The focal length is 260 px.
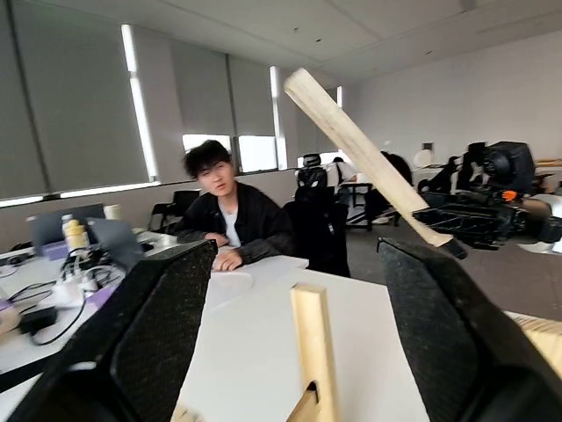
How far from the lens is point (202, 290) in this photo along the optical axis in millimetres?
87

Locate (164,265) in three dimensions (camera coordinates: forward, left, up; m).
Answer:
(0.068, 0.032, -0.010)

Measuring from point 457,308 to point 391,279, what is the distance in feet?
0.108

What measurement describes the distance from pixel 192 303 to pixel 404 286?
0.063 m

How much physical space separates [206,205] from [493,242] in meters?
1.056

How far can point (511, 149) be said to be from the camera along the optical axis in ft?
1.104

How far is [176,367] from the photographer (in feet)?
0.225

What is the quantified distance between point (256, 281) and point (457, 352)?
2.705 feet

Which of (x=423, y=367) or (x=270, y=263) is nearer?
(x=423, y=367)

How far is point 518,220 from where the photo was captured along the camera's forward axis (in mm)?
322

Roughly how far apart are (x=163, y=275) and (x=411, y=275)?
0.065 meters

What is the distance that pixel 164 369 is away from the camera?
63 mm

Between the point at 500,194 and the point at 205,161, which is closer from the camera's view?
the point at 500,194

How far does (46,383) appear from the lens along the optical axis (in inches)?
1.63

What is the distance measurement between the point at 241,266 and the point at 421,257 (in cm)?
93.5

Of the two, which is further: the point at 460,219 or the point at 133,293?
the point at 460,219

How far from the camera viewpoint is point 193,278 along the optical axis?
0.081 metres

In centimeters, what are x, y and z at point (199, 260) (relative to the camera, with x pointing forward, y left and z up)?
(8.7, 2.9, -1.1)

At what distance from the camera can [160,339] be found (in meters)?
0.062

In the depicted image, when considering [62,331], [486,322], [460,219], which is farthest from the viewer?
[62,331]

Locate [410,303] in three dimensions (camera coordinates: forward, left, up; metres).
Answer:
(0.074, -0.034, -0.021)

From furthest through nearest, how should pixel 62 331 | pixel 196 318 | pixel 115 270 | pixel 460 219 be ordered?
pixel 115 270, pixel 62 331, pixel 460 219, pixel 196 318

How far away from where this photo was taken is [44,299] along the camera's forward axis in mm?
870
